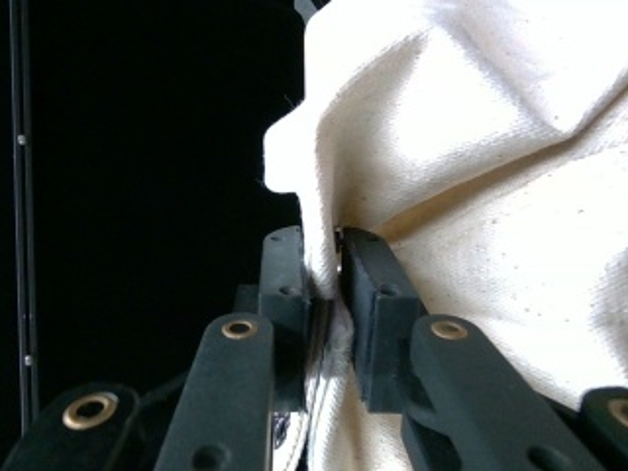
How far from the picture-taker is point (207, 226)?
115.6 centimetres

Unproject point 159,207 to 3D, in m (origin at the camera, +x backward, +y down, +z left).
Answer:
(-1.097, -0.075, 0.406)

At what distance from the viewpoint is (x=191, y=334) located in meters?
1.143

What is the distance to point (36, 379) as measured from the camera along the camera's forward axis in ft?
3.198

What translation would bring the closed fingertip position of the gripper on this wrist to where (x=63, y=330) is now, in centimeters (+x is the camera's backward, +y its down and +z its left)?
(-88.5, 22.7, 61.3)

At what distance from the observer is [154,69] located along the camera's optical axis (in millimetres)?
1082

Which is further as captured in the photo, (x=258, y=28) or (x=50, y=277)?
(x=258, y=28)

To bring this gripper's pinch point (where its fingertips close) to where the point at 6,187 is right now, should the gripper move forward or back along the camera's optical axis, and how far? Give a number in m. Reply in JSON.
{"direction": "forward", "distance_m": 0.826}

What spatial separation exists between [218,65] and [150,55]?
0.183 metres

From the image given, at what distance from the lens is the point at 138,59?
106.5 cm

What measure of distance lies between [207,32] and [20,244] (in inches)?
28.69

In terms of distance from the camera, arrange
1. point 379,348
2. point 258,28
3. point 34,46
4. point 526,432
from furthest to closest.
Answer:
point 258,28 > point 34,46 > point 379,348 > point 526,432

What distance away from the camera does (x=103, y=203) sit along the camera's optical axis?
103.1 centimetres

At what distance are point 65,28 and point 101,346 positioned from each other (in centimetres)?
78.7

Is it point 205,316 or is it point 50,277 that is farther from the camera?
point 205,316

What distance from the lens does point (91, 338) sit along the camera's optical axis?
1027 millimetres

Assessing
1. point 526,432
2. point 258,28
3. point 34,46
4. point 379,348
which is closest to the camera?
point 526,432

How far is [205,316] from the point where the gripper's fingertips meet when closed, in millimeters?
1111

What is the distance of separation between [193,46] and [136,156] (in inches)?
13.44

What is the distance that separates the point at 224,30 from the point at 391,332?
126.9cm

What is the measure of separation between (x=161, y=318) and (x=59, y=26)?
767 millimetres

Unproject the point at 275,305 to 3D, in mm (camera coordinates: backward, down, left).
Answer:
(-82, 13, 7)

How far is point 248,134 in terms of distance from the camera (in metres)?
1.205

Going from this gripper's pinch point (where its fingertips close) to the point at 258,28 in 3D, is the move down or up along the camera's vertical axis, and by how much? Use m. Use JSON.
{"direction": "up", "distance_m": 0.604}

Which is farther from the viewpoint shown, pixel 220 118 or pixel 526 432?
pixel 220 118

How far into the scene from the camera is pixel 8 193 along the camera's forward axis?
941mm

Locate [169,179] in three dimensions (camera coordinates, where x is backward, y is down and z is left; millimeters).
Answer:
(-1105, -148, 383)
